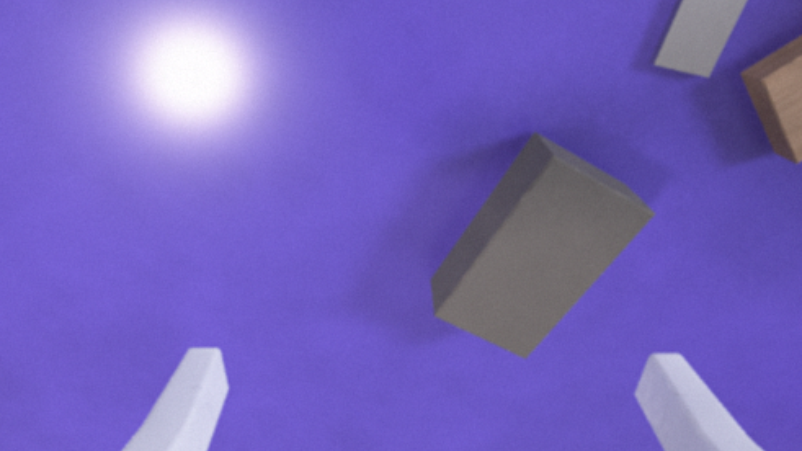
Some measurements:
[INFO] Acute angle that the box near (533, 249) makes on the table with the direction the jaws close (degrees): 62
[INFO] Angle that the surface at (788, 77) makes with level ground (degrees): 1
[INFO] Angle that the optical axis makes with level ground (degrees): 64
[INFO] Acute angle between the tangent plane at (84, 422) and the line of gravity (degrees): 90
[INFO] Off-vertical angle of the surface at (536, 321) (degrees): 90
